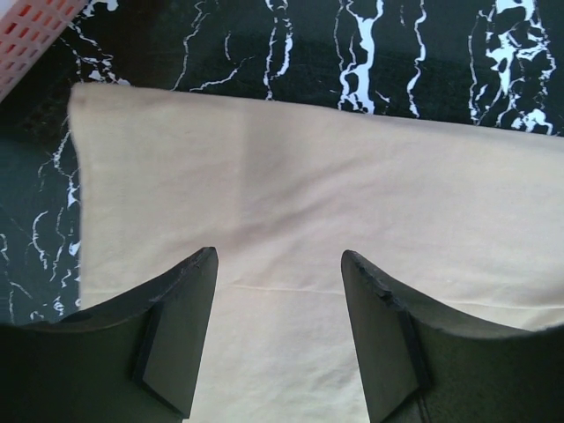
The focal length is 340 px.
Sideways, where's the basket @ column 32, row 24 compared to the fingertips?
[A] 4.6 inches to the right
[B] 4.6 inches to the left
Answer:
[B]
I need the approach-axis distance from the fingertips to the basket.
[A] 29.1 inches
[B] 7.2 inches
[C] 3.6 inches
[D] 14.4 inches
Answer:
[C]
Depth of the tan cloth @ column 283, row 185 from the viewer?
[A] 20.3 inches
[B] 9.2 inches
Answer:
[B]
